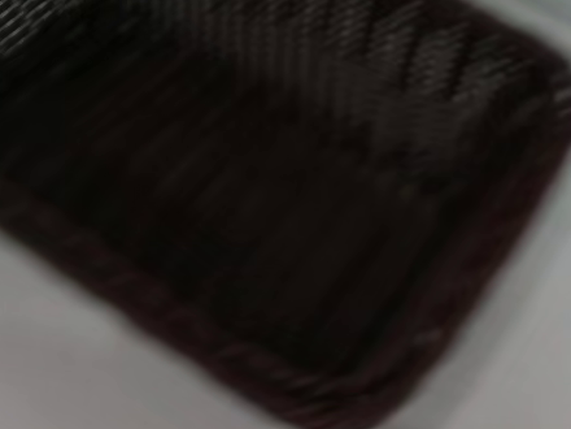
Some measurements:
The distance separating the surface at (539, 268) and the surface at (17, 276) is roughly 0.321 meters.
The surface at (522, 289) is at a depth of 0.476 meters.
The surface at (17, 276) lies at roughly 0.493 meters from the camera.
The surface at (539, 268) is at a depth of 0.484 meters.
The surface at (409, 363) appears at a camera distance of 0.335 meters.
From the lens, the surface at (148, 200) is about 0.501 meters away.
